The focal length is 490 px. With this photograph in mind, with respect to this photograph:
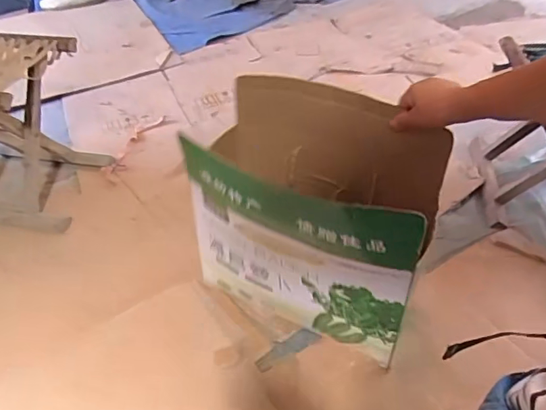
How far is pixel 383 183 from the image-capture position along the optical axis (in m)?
0.746

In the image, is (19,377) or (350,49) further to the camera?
(350,49)

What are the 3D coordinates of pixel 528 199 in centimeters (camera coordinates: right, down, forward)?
(51.2, -1.0, 100.6)

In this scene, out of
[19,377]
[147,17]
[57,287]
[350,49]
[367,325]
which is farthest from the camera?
[147,17]

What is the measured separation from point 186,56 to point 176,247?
2.586 ft

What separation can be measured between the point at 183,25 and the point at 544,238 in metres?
1.297

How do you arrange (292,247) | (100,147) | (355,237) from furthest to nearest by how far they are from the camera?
(100,147)
(292,247)
(355,237)

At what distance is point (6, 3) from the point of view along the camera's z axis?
1.895m

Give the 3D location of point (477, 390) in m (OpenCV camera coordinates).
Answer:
(0.304, 0.275, 0.741)

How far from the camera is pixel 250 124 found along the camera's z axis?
2.627 ft

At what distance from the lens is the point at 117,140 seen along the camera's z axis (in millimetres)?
1253

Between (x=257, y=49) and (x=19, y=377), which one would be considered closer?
(x=19, y=377)

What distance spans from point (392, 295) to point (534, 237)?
0.473 m

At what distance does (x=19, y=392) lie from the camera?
0.749 metres

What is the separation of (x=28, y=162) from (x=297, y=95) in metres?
0.602

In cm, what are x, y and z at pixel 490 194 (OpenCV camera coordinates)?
(44.2, -2.1, 101.8)

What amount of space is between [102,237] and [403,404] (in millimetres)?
651

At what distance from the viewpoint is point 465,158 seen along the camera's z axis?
1115mm

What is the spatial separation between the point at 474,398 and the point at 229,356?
37.3 centimetres

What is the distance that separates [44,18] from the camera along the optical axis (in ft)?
5.839

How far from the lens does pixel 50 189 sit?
3.568ft

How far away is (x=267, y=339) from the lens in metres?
0.802

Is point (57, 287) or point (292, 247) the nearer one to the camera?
point (292, 247)
